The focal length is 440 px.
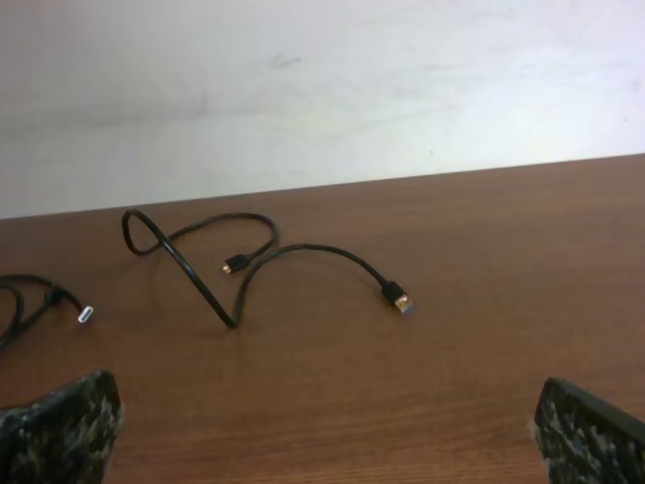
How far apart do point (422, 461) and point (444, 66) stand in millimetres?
465

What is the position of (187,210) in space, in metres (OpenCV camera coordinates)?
(-0.184, -0.043, 0.604)

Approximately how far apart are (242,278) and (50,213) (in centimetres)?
38.1

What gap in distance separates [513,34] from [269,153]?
0.345 metres

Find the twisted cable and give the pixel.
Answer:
(311, 249)

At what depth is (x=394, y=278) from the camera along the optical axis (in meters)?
0.415

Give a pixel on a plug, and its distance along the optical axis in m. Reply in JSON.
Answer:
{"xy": [399, 299], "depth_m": 0.376}

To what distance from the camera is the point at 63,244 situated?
56.2cm

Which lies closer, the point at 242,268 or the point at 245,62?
the point at 242,268

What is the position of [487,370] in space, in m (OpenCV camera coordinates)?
(0.118, 0.092, 0.308)

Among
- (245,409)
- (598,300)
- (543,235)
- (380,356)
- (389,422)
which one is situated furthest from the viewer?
(543,235)

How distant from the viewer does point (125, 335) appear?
15.41 inches

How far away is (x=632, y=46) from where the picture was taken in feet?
1.741

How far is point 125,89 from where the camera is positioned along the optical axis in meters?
0.558

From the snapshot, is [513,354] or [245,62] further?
[245,62]

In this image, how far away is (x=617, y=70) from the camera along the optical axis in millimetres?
545

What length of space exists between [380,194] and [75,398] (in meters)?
0.526

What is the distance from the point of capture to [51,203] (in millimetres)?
637

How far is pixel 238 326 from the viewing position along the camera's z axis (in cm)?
38.4
